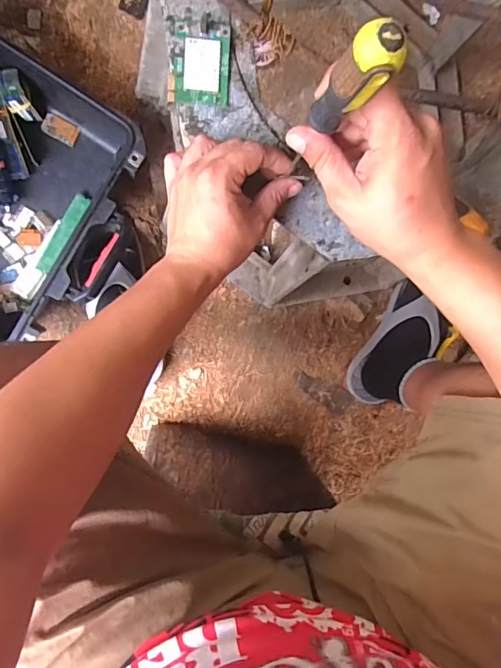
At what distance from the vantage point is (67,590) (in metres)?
0.308

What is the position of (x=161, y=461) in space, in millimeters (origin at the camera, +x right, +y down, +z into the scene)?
(-150, 215, 784)

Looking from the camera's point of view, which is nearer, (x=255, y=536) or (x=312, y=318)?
(x=255, y=536)

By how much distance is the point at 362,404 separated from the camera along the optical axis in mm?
816

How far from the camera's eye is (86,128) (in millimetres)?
702

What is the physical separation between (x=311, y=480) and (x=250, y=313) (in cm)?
31.2

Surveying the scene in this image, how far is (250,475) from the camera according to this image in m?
0.817

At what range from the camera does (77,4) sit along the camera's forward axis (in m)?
0.700

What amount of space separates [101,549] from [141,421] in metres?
0.455

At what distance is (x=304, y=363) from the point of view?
80.3 cm

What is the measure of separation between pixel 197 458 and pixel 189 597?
17.64 inches

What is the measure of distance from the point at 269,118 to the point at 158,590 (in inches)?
15.48

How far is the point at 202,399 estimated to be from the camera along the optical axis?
2.620ft

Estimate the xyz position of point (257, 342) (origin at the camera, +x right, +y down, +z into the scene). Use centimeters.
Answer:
(1.2, 1.4, 79.1)

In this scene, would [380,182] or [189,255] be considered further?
[189,255]

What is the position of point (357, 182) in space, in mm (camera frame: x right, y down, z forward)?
(67, -95, 290)

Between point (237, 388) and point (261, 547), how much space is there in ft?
1.159

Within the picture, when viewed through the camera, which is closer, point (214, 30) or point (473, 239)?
point (473, 239)

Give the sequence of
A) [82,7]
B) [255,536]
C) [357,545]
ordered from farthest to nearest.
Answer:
[82,7]
[255,536]
[357,545]

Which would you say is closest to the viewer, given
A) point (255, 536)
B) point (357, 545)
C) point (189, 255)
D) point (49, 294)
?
point (189, 255)

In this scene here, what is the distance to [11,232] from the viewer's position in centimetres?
69.8

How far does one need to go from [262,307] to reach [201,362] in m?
0.139

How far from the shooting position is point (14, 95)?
639 mm
